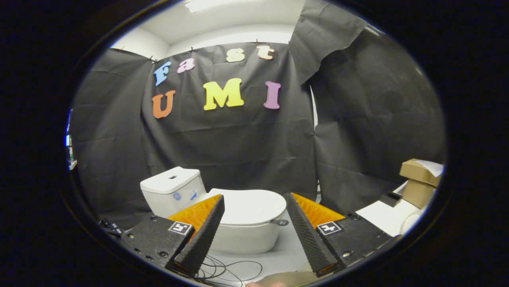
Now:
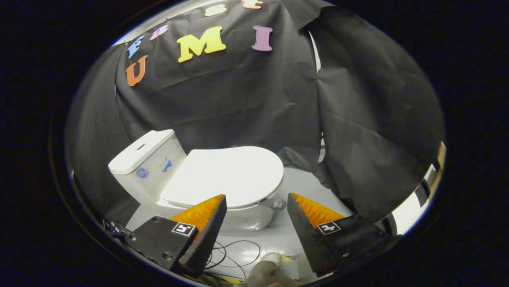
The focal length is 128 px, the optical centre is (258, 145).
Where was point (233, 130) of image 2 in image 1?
[243, 177]
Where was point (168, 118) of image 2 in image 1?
[186, 159]
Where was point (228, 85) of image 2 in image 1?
[243, 139]
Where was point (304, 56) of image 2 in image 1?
[304, 114]
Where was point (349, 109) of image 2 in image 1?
[338, 158]
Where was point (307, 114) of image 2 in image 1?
[306, 165]
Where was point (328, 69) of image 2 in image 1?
[323, 124]
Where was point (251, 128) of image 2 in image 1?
[259, 177]
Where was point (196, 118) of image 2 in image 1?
[212, 163]
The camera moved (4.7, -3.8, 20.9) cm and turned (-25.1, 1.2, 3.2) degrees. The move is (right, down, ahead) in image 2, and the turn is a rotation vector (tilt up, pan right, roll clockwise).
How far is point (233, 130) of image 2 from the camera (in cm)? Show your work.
Match in image 1: (243, 177)
Lens distortion: too large to triangulate
Depth by eye ≈ 112.3 cm
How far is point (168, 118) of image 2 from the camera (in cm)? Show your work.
Match in image 1: (186, 159)
Lens distortion: too large to triangulate
Depth by eye ≈ 98.3 cm
